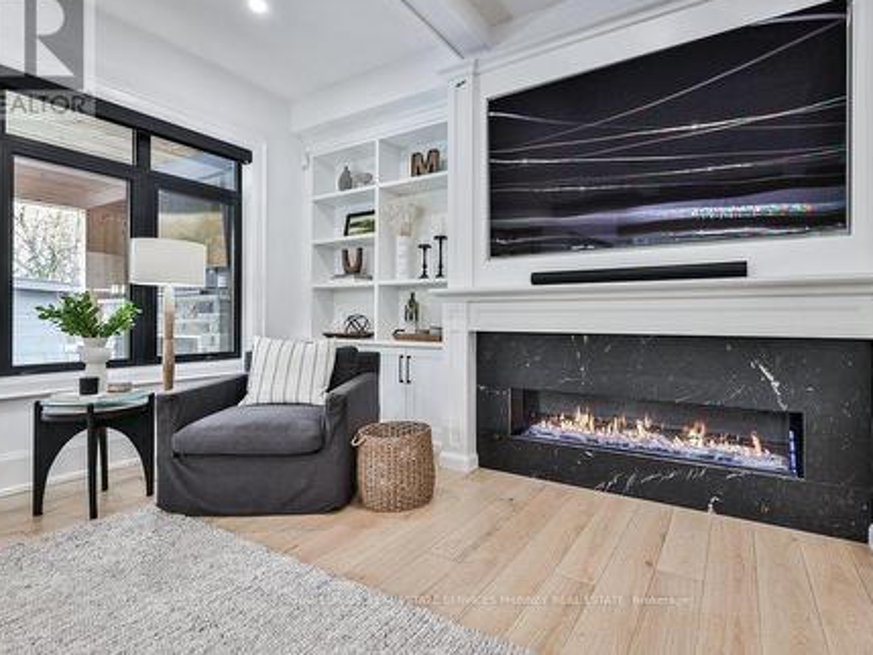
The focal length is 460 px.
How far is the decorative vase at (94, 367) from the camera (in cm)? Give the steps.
Edge pixels: (100, 337), (100, 391)
Real size ≈ 28.4 cm
Size in pixels = 391 − 337 = 54 px
Distance = focal length × real size ÷ size in pixels = 460 × 28.4 ÷ 54 = 241.9 cm
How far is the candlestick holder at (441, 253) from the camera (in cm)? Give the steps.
Edge pixels: (440, 234), (442, 278)
Real size ≈ 33.8 cm
Size in pixels = √((442 − 440)² + (278 − 234)²) = 44 px
Distance = focal length × real size ÷ size in pixels = 460 × 33.8 ÷ 44 = 353.4 cm
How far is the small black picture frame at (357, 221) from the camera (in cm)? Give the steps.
Edge pixels: (344, 222), (375, 222)
Real size ≈ 26.9 cm
Size in pixels = 375 − 344 = 31 px
Distance = focal length × real size ÷ size in pixels = 460 × 26.9 ÷ 31 = 399.2 cm
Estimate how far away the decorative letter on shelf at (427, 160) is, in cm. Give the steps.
Edge pixels: (410, 162), (441, 162)
Real size ≈ 24.3 cm
Size in pixels = 441 − 410 = 31 px
Distance = focal length × real size ÷ size in pixels = 460 × 24.3 ÷ 31 = 360.6 cm
